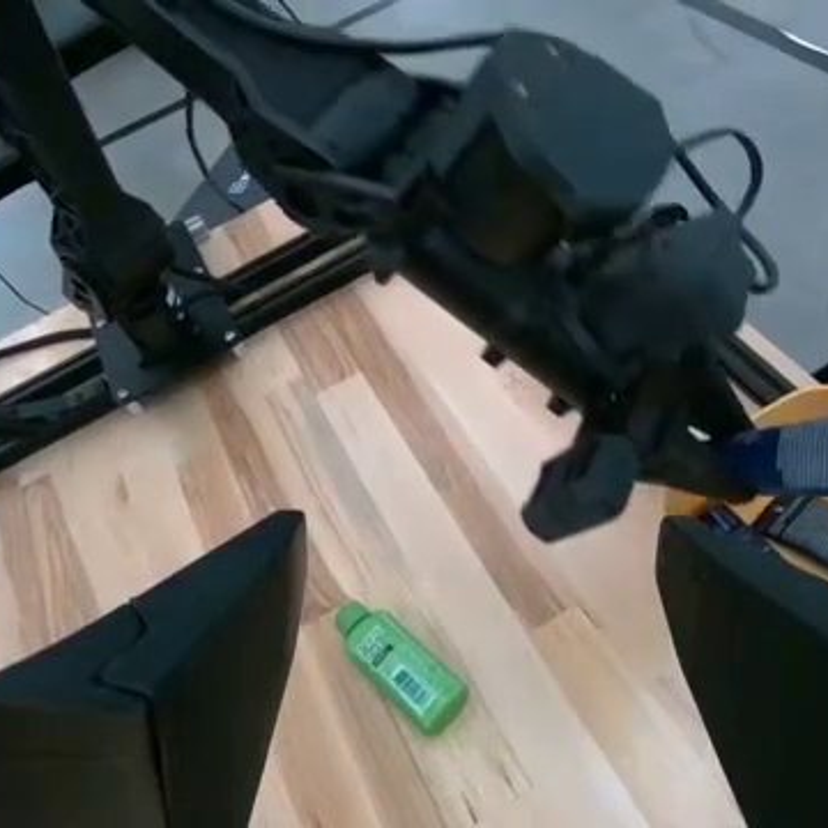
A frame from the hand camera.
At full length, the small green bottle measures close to 0.103 m.
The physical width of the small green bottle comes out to 0.036 m.
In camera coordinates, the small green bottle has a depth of 0.452 m.
